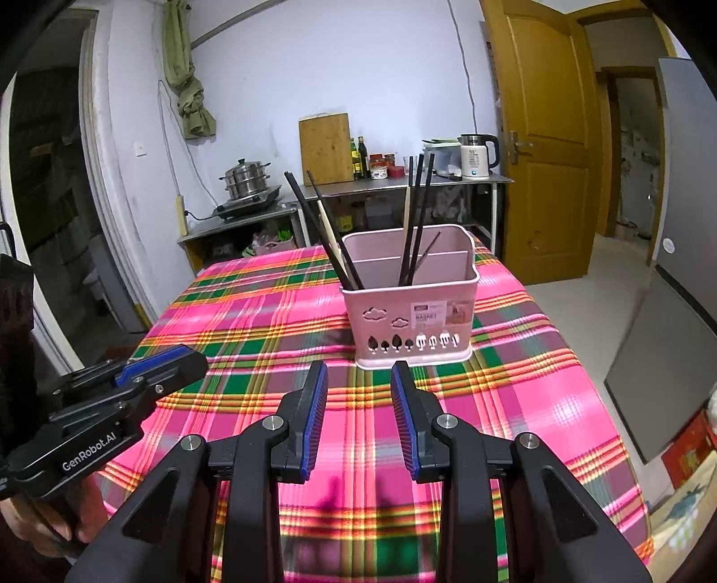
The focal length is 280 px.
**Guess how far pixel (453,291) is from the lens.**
10.7in

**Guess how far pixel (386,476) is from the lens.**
8.4in

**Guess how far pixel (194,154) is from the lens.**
56.9in

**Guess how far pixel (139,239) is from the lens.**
40.9in

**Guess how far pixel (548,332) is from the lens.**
12.4in

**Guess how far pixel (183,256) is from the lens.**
54.1in

